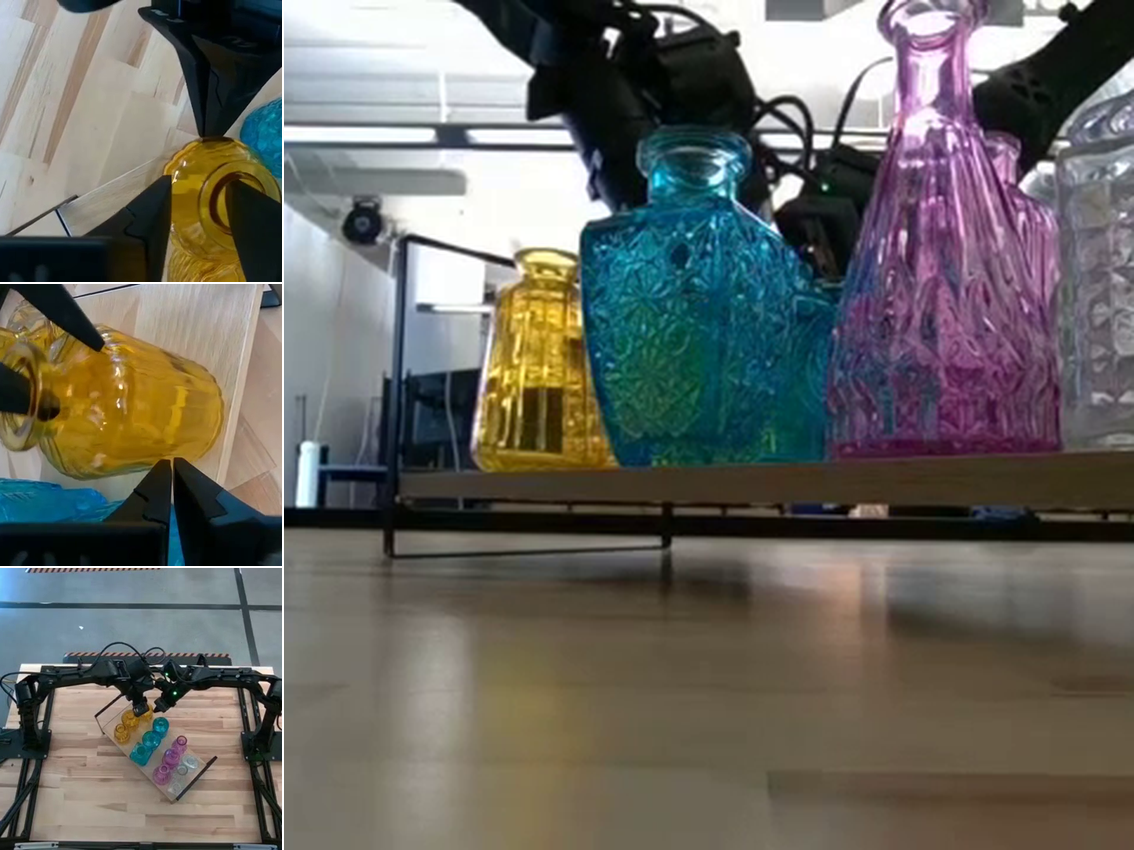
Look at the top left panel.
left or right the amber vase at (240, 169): Right.
